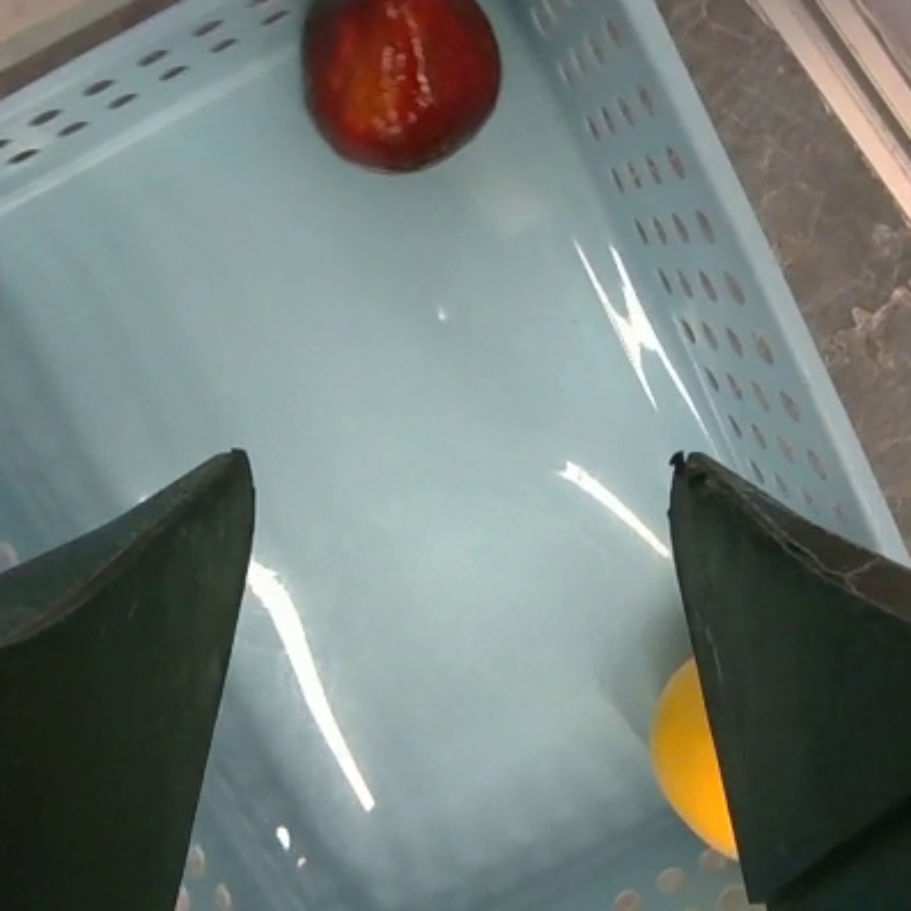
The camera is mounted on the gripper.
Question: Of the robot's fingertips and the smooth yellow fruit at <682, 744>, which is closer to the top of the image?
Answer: The robot's fingertips

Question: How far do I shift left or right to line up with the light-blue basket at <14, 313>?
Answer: Left by 12.7 cm

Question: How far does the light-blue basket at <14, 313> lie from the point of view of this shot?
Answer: 25.3 cm

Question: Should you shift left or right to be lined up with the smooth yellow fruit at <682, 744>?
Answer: Right

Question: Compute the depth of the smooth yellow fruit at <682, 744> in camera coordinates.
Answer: 23.6 cm

